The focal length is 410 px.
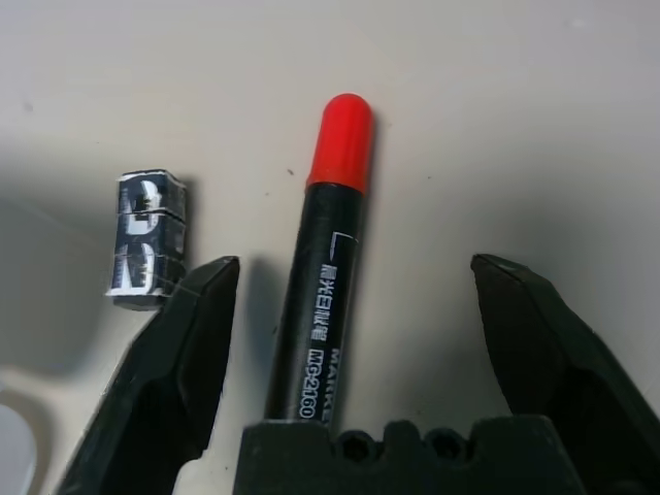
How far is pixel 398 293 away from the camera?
0.400ft

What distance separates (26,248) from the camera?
0.474 feet

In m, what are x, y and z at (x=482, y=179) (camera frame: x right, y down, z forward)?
(0.049, -0.021, 0.126)

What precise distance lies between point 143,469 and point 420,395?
0.243 ft

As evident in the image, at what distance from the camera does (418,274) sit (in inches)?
4.82

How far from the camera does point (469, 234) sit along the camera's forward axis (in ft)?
0.403

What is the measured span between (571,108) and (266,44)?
4.20 inches

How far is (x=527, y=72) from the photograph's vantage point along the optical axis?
13.2cm

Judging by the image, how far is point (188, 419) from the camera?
0.080m

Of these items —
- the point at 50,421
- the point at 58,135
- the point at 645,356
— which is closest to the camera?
the point at 645,356

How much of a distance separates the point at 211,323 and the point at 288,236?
4.4cm

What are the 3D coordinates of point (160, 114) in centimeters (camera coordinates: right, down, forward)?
(-6.0, -4.9, 14.9)

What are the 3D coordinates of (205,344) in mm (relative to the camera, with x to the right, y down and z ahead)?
(-27, 22, 91)

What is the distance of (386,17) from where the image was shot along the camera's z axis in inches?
5.70

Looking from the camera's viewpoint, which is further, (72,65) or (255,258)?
(72,65)

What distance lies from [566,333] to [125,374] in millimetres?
86

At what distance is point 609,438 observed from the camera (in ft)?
0.228

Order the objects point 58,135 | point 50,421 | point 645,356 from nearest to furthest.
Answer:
point 645,356
point 50,421
point 58,135

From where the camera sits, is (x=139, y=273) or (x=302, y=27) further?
(x=302, y=27)

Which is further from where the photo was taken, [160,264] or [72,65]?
[72,65]

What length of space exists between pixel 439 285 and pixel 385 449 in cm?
6.8

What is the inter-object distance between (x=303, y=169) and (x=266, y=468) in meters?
0.098

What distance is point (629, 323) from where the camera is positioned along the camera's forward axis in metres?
0.111
